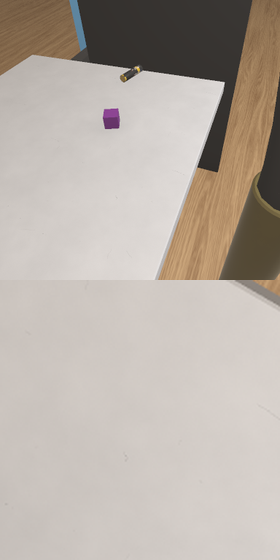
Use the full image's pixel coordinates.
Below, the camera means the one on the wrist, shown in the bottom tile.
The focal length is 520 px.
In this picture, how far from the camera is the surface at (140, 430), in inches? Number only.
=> 13.5
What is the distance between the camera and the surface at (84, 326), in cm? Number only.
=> 33.5
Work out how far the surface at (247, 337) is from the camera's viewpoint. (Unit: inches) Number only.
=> 11.5
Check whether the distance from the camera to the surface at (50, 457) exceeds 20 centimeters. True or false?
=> True
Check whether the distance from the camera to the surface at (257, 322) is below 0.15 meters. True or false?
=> False
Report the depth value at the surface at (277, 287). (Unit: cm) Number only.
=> 88.2
